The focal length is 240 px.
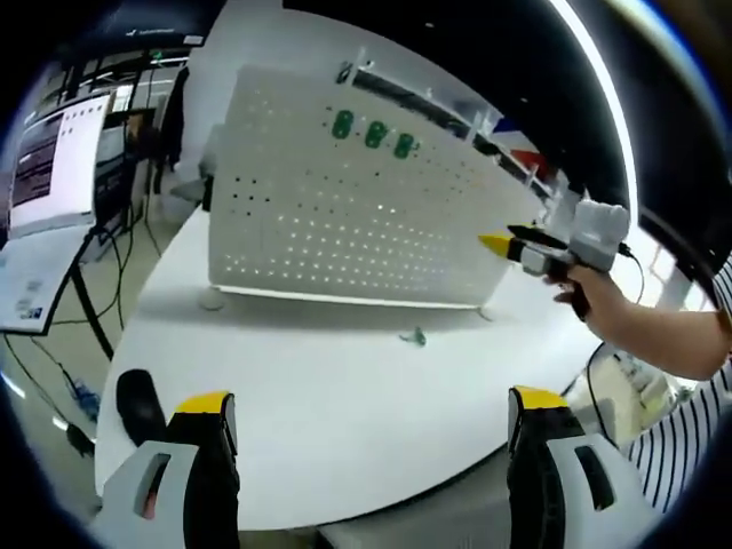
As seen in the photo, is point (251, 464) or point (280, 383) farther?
point (280, 383)

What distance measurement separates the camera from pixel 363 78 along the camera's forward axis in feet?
5.927

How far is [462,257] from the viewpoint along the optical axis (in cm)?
53.6

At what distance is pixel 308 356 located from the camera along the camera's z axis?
1.147ft

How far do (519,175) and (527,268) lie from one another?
12.708 ft

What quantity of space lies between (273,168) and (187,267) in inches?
11.33

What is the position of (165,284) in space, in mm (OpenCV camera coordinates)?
(-380, 7, 334)

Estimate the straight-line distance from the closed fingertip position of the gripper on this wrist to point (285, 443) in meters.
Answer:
0.195

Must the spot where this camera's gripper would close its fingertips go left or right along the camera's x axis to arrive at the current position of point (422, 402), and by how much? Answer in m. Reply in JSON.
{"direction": "right", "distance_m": 0.086}

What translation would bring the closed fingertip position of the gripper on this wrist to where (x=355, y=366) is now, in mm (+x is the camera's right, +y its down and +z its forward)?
(-20, 85, 239)

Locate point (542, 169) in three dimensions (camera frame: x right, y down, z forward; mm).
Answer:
(3158, -2011, 3253)

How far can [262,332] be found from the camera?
1.160 ft

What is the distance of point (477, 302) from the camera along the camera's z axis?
672mm

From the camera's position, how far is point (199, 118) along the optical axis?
1544mm

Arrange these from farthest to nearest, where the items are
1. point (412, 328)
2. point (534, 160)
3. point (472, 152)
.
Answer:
point (534, 160)
point (412, 328)
point (472, 152)

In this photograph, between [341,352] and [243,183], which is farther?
[341,352]

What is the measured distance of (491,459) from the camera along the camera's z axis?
274 mm

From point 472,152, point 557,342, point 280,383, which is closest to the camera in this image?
point 280,383

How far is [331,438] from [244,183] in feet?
1.194

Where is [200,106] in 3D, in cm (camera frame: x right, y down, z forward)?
(-166.1, -170.7, 148.3)

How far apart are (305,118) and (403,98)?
269.2cm

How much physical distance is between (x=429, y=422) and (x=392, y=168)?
1.309 feet

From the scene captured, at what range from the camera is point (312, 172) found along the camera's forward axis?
327 mm

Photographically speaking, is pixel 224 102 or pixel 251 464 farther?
pixel 224 102

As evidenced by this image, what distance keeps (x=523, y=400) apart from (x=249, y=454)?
0.269m

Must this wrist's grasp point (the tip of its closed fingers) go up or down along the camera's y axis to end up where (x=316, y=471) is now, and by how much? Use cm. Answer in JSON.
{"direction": "down", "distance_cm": 16.5}

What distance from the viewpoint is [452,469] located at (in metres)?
0.246
